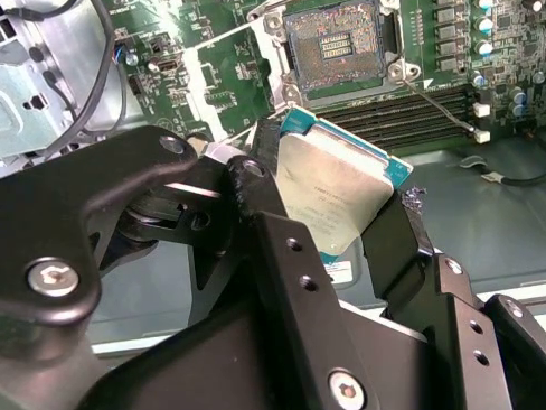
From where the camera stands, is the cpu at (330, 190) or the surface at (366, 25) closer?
the cpu at (330, 190)
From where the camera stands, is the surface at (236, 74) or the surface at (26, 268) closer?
the surface at (26, 268)
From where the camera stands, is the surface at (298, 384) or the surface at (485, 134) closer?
the surface at (298, 384)
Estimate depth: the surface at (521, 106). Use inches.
~11.5 inches
